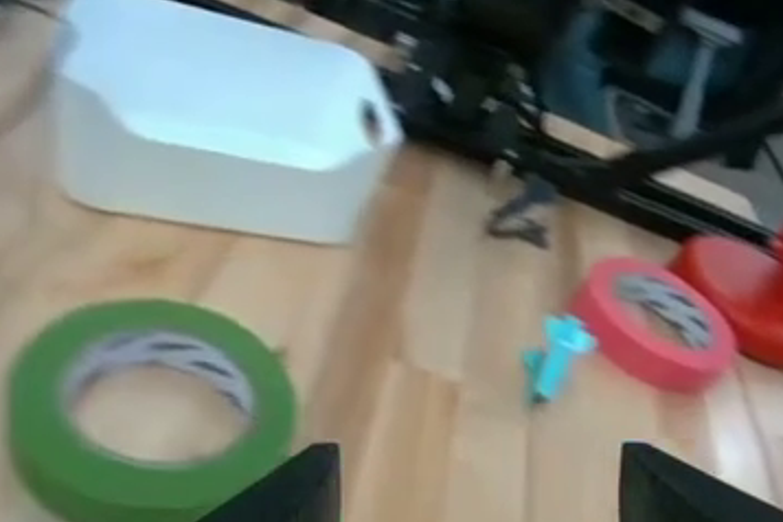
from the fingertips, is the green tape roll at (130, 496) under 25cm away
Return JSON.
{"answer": true}
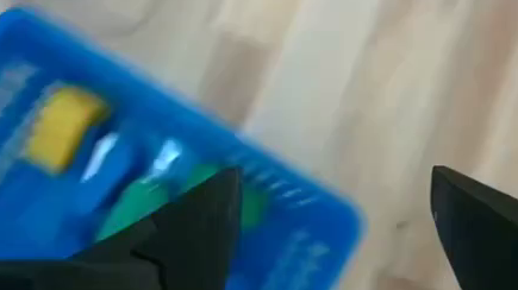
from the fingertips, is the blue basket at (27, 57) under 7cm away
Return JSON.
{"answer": false}
